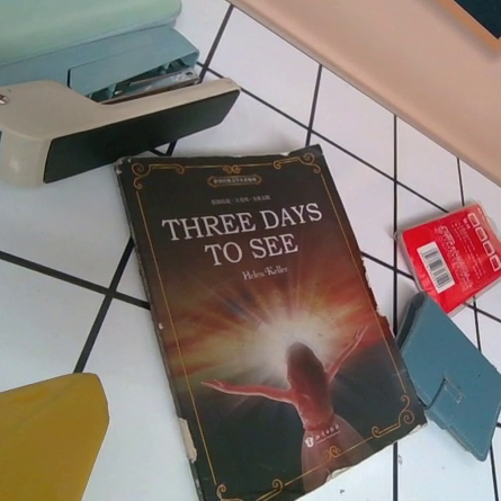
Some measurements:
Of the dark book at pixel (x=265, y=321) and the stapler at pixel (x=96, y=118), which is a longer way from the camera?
dark book
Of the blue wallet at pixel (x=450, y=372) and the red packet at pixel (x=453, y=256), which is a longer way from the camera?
red packet
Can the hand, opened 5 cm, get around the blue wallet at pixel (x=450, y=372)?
no
